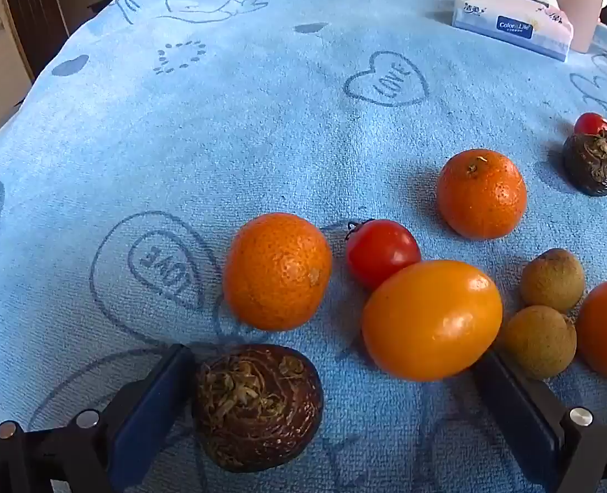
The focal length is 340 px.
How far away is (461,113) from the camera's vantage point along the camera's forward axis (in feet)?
0.600

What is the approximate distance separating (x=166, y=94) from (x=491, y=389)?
0.859 feet

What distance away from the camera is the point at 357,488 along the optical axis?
0.263 feet

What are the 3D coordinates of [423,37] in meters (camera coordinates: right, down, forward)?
(0.103, -0.188, 0.250)

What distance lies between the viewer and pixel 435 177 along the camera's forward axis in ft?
0.502

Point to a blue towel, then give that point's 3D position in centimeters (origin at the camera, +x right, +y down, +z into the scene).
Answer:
[237,117], at (-4.1, -7.9, 19.7)

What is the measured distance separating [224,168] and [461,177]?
11.5cm

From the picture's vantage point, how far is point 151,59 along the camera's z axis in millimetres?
251

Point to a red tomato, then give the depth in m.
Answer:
[381, 252], 0.109 m

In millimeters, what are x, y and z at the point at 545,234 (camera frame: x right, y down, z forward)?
(110, -6, 127)

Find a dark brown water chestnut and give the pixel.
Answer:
(257, 407)

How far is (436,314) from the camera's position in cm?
8.3

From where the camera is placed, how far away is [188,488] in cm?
8.3

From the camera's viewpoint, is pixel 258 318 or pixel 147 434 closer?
pixel 147 434

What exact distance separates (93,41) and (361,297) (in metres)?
0.336

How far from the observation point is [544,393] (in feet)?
0.217

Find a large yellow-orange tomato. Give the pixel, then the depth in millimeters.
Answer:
(431, 319), 83 millimeters

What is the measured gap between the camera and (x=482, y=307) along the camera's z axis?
8.4cm

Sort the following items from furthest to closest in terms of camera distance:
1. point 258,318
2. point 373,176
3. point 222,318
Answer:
point 373,176 → point 222,318 → point 258,318

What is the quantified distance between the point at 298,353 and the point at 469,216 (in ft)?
0.264

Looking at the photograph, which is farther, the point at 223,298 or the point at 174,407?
the point at 223,298
